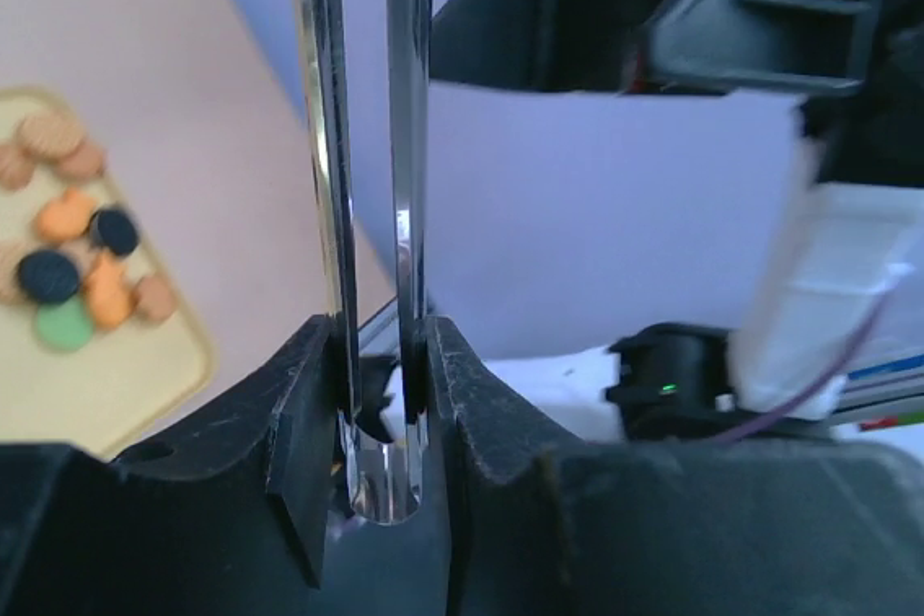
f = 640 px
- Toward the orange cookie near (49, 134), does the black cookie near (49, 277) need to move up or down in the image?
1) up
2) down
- 1
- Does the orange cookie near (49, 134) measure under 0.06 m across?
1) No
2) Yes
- 2
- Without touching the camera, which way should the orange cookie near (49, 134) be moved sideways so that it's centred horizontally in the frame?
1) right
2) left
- 1
